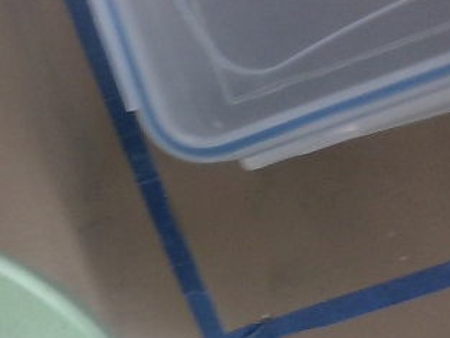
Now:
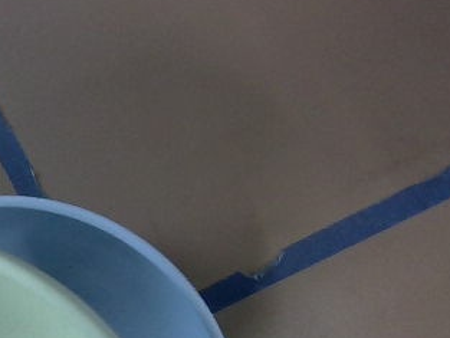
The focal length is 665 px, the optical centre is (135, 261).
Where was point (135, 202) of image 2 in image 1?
out of view
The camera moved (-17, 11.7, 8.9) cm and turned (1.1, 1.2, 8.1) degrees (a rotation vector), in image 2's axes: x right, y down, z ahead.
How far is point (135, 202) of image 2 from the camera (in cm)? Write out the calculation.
In image 1: out of view, so can't triangulate
Depth by eye ≈ 24.2 cm
